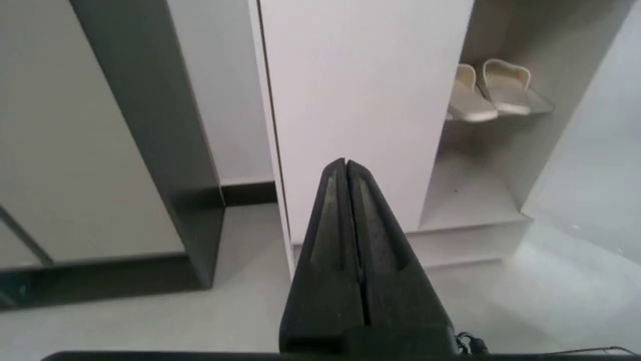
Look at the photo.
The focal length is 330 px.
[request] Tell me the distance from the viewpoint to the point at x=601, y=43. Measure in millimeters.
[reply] Its depth is about 518mm.
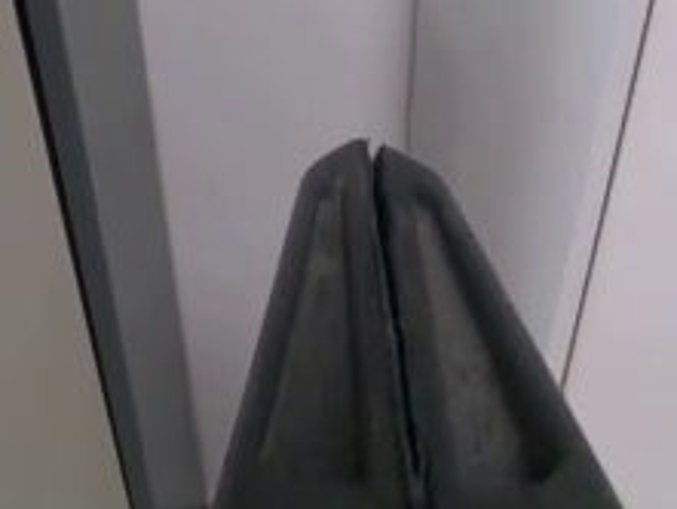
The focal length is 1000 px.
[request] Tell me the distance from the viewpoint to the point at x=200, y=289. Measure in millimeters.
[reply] Its depth is about 863mm.
